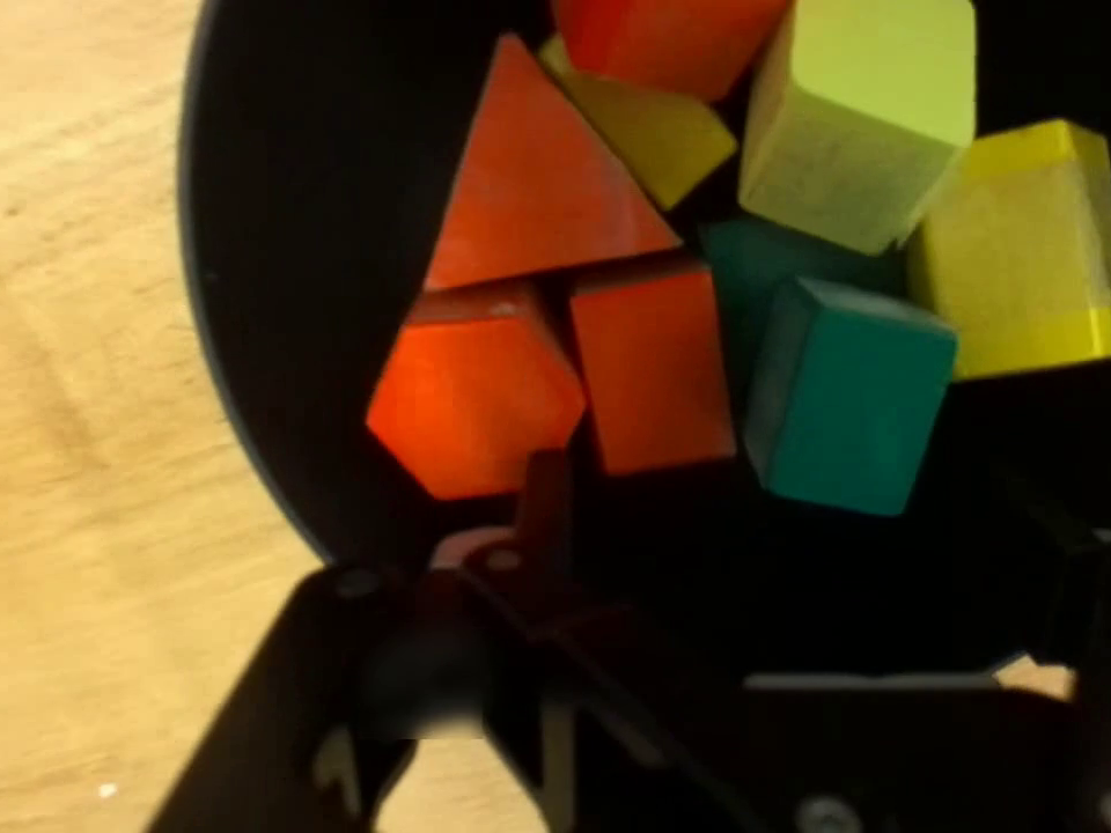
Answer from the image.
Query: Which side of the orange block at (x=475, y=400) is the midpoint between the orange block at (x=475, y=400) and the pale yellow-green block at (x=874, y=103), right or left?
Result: Right.
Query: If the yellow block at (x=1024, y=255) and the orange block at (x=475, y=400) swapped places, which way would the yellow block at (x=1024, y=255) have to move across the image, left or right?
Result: Left.
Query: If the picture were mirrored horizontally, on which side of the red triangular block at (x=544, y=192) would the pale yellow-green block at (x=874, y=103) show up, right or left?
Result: Left.
